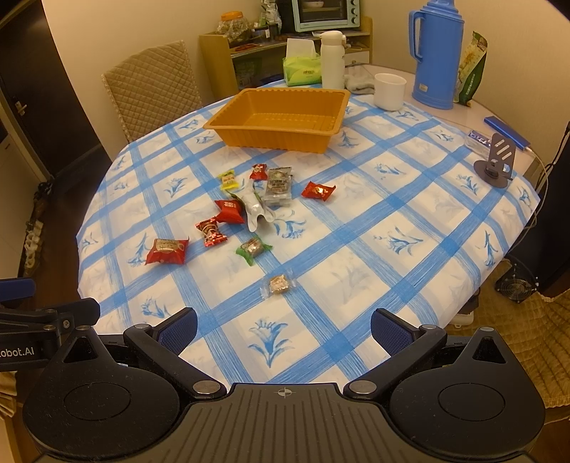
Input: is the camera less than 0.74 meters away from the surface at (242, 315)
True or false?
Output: True.
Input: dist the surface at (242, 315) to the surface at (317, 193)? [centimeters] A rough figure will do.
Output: 22 centimeters.
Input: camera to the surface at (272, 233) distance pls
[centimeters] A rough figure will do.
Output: 39 centimeters.
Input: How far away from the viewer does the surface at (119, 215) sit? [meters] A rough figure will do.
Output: 0.47 meters.
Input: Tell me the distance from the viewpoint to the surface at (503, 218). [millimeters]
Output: 358 millimeters.
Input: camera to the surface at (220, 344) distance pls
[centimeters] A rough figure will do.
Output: 30 centimeters.
